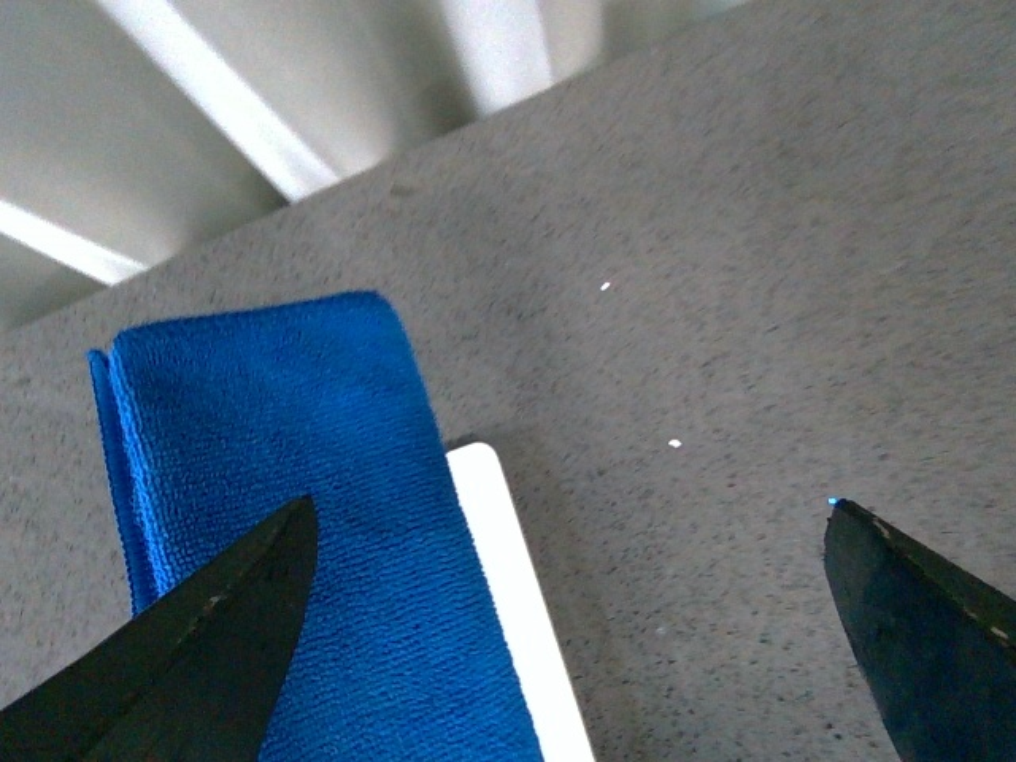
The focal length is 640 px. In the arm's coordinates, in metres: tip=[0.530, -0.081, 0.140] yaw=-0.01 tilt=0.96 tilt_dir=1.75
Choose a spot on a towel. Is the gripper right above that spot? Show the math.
Towel: pixel (234, 413)
Where the gripper would land: (636, 619)
Error right in the image ≈ -0.105 m
Error up in the image ≈ 0.046 m
Image right, in the arm's axes = (cos(yaw), sin(yaw)) = (cos(-0.01), sin(-0.01)) = (1.000, -0.010)
Image up, in the arm's axes = (-sin(yaw), cos(yaw)) = (0.010, 1.000)
Move = error right × image right + error up × image up = -0.105 × (1.000, -0.010) + 0.046 × (0.010, 1.000) = (-0.105, 0.047) m
Goal = tip + move = (0.530, -0.081) + (-0.105, 0.047) = (0.425, -0.034) m
Distance to move = √((-0.105)² + 0.047²) = 0.115 m
Lined up (within 0.02 m)? 0.115 ≥ 0.02, so no
